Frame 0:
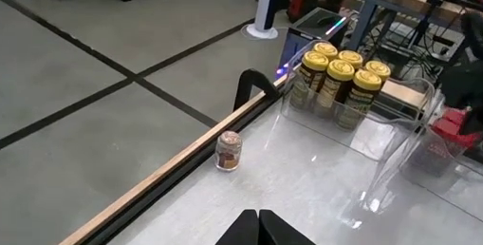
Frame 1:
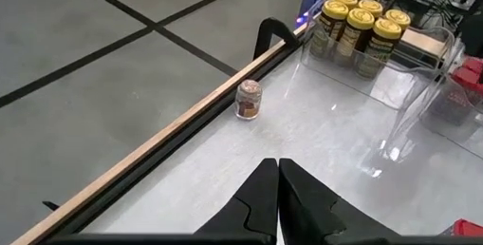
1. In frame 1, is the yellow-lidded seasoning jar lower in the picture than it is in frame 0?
no
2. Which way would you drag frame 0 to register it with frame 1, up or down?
up
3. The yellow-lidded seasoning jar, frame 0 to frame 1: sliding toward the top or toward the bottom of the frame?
toward the top
